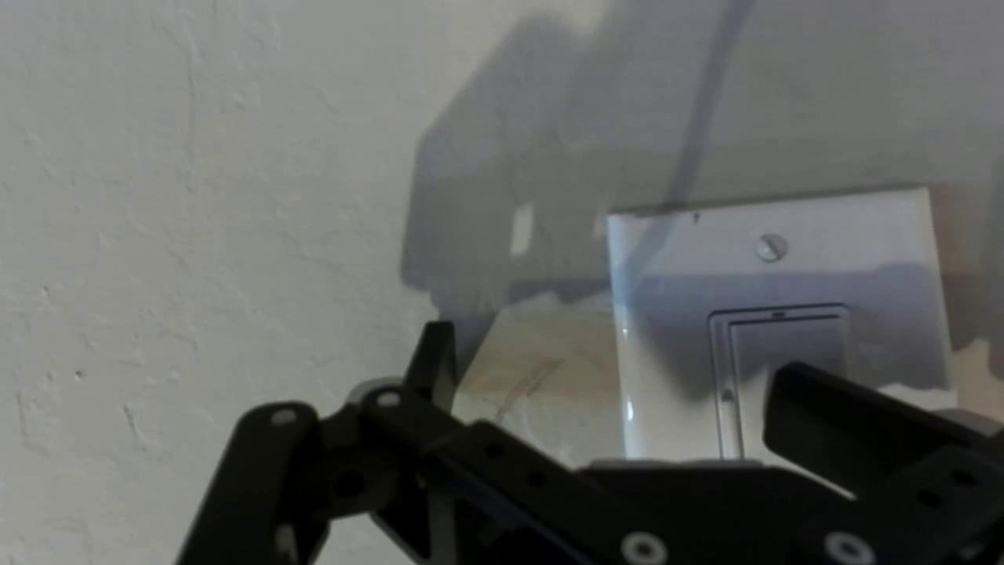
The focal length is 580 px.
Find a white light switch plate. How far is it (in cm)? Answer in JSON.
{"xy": [855, 231], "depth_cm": 14.0}
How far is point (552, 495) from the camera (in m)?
0.08
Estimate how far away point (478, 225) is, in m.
0.16
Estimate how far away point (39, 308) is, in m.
0.18
